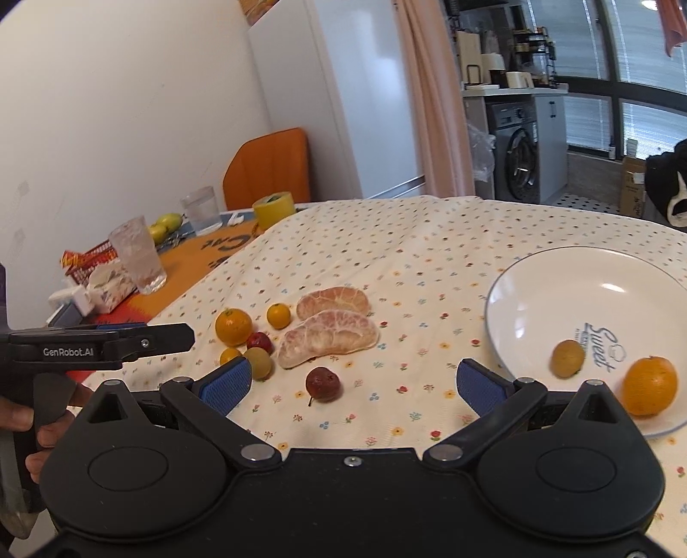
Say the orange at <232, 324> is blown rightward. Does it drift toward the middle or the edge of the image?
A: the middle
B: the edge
A: the middle
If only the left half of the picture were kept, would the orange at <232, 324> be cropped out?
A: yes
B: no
B: no
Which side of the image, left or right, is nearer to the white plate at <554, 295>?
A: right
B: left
A: right
